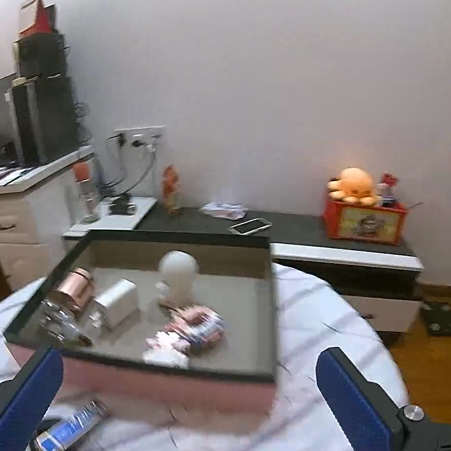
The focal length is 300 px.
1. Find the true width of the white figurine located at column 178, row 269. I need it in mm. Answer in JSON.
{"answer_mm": 39}
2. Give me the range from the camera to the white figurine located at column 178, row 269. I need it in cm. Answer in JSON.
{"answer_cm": 34.9}
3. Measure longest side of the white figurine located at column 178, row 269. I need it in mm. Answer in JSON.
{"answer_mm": 68}
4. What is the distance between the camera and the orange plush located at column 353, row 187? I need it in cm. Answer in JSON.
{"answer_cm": 100.1}
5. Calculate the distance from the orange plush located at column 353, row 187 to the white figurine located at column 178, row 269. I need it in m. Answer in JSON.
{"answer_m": 0.960}
